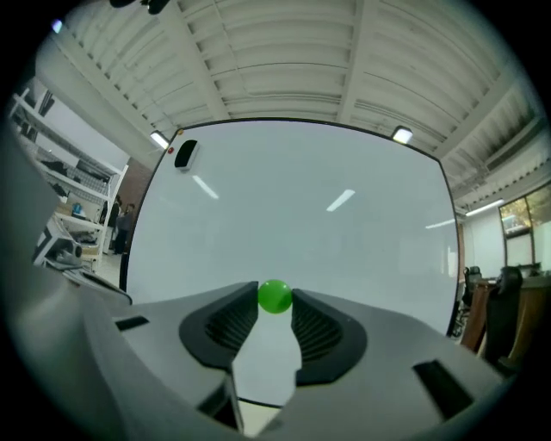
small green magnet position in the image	(x=275, y=297)
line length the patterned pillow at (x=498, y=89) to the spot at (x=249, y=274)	not in the image
